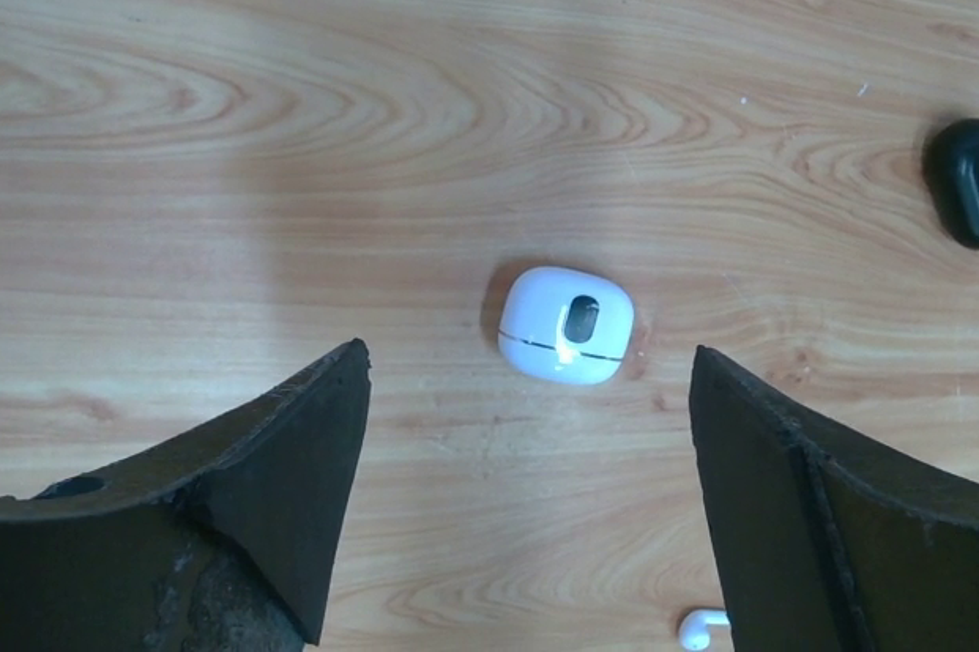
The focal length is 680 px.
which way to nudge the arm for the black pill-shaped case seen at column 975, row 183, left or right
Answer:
Right
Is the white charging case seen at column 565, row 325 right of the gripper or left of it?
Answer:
Right
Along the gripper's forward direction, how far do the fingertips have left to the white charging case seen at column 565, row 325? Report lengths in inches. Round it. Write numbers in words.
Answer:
Three inches
